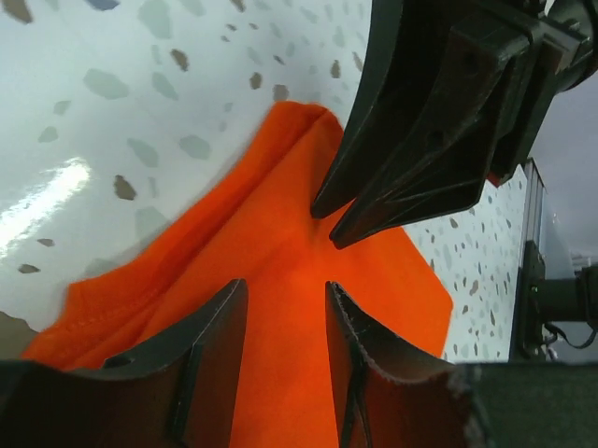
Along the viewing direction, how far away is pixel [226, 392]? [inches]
Close to 4.1 in.

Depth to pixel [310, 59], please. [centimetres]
The depth is 28.0 cm.

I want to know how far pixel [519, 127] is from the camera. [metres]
About 0.147 m.

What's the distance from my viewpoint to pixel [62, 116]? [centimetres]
15.4 cm.

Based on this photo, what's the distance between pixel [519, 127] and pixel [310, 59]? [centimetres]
The distance is about 18.0 cm.

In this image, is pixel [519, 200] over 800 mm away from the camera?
No

